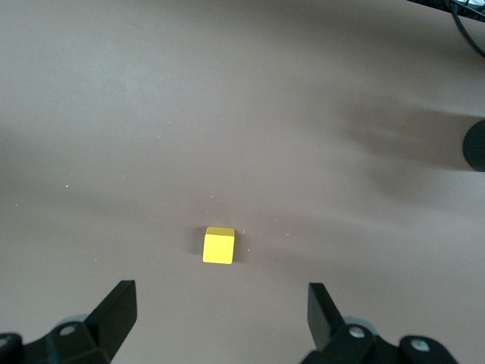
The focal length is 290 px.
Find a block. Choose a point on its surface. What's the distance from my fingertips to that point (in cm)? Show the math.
Where the fingertips would meet: pixel (225, 290), depth ≈ 16.4 cm
Block: pixel (219, 245), depth ≈ 49.5 cm
Forward = object depth − fingertip depth = 49.5 − 16.4 = 33.1 cm
Right of the fingertips ≈ -3.1 cm
Down from the fingertips ≈ 4.5 cm
Total distance = √(forward² + right² + down²) = √(33.1² + (-3.1)² + 4.5²) = 33.5 cm
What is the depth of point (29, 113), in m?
0.516
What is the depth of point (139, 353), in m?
0.577
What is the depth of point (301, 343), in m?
0.573
